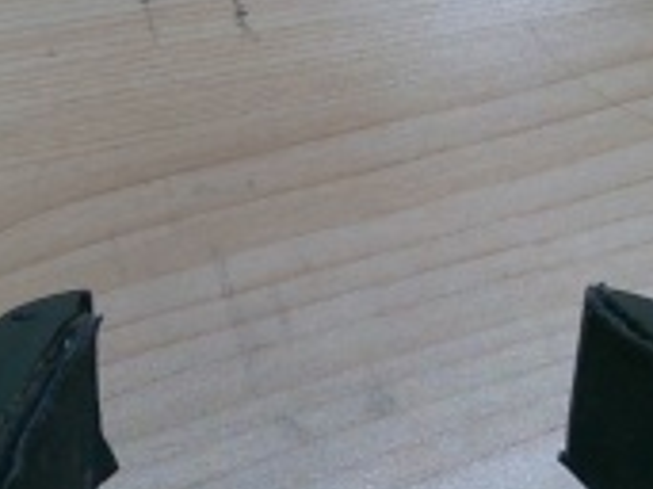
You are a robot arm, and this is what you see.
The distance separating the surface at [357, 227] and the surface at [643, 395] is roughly 8.4 cm.
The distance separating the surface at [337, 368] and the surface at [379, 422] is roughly 1.2 cm.
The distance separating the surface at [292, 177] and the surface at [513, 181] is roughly 4.6 cm.
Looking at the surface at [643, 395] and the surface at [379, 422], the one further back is the surface at [379, 422].
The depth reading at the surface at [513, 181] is 17.6 cm.
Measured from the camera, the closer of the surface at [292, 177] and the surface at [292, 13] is the surface at [292, 177].
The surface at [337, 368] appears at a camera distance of 14.9 cm.
